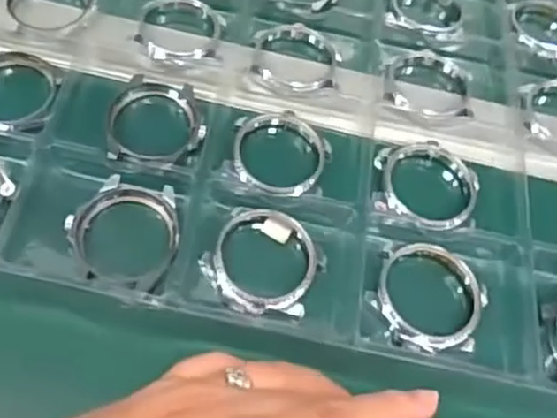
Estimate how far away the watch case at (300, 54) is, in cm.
34.8
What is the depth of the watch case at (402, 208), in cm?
31.1
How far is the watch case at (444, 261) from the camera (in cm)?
27.6
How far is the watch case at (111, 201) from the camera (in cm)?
28.5
